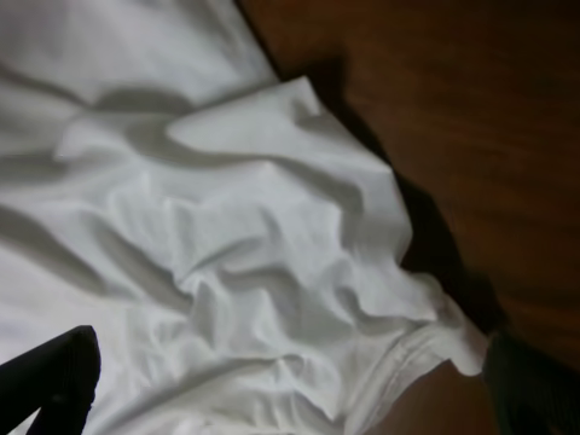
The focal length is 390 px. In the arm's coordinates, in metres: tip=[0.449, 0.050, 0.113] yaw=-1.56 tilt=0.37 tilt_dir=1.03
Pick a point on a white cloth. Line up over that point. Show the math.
White cloth: at (167, 210)
Spot straight below the gripper: (365, 230)
Offset right in the picture ≈ -0.126 m
Offset up in the picture ≈ 0.000 m
Picture right, in the arm's axes = (cos(yaw), sin(yaw)) = (cos(-1.56), sin(-1.56)) = (0.011, -1.000)
Picture up, in the arm's axes = (-sin(yaw), cos(yaw)) = (1.000, 0.011)
Move = offset right * picture right + offset up * picture up = -0.126 * (0.011, -1.000) + 0.000 * (1.000, 0.011) = (-0.001, 0.126) m
New position = tip + move = (0.449, 0.050) + (-0.001, 0.126) = (0.448, 0.176) m
Length of the move = sqrt((-0.001)^2 + 0.126^2) = 0.126 m
Lined up before moving (within 0.02 m)? 0.126 >= 0.02, so no
